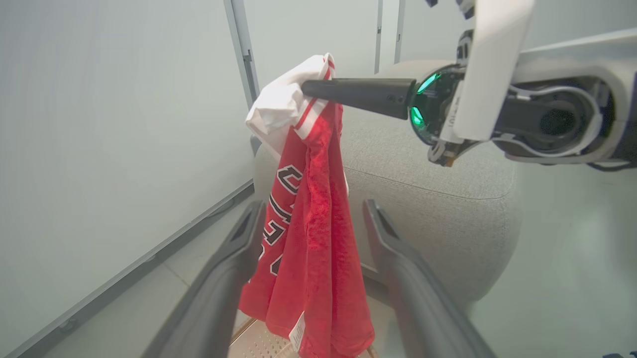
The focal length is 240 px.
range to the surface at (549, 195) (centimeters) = 88.7
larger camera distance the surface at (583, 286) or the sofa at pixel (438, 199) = surface at (583, 286)
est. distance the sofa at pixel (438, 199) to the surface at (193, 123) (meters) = 0.662
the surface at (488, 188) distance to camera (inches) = 14.9
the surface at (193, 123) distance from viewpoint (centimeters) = 68.8
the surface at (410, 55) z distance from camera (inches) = 57.6
